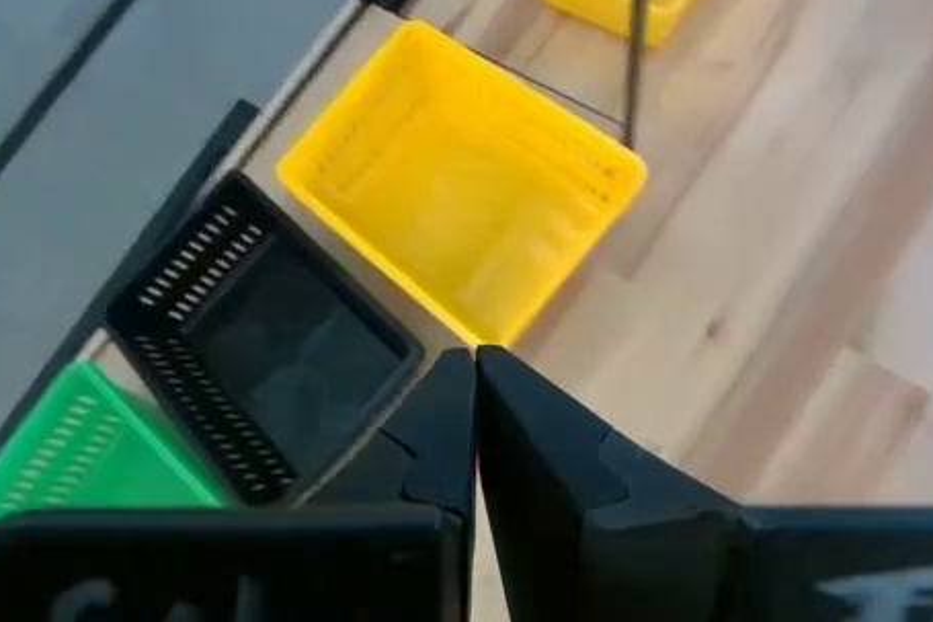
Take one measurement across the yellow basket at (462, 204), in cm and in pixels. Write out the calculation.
True size ≈ 11.9 cm
Opposite edges: (379, 272), (534, 88)
Size in pixels = √((534 - 379)² + (272 - 88)²) = 241 px
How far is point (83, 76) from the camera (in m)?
1.85
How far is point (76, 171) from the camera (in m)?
1.74
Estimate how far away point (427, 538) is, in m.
0.04
